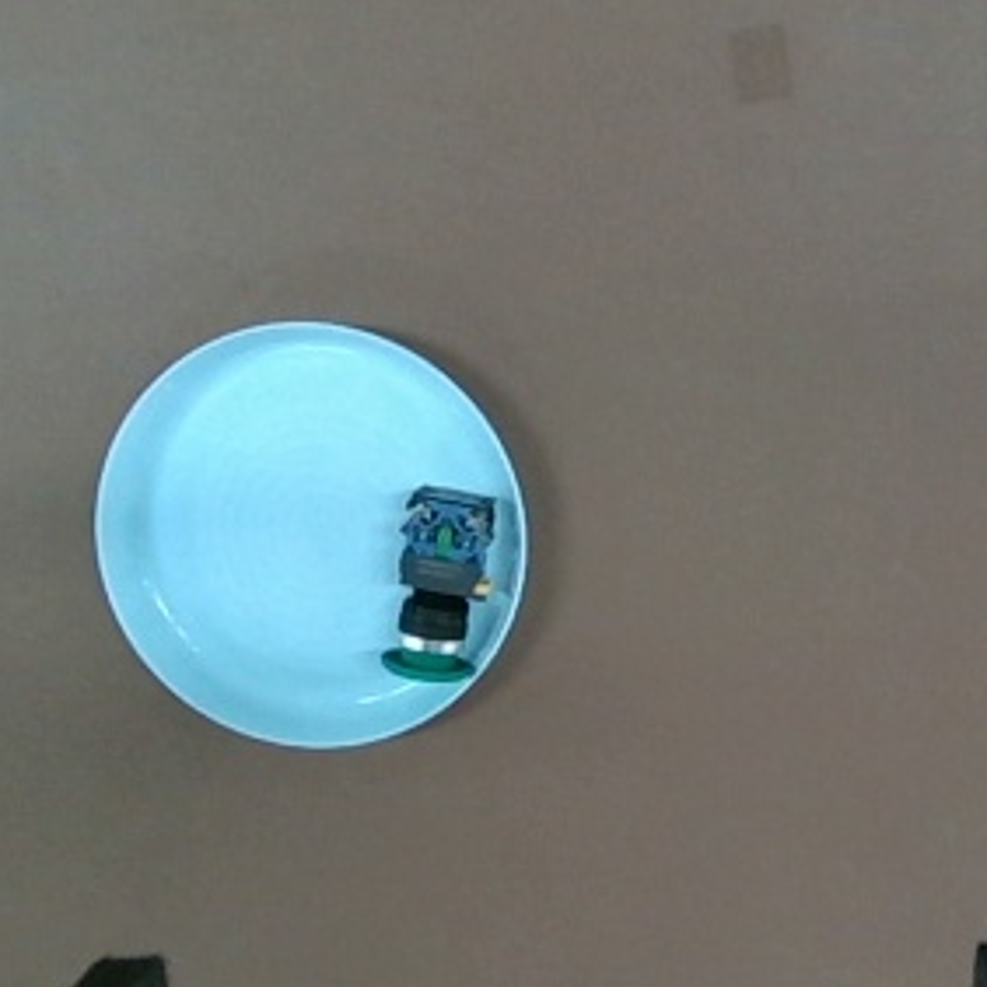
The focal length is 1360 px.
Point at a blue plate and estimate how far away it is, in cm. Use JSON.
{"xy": [260, 470], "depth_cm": 58.5}
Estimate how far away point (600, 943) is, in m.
0.614
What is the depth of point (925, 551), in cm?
58.3
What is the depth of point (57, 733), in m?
0.608
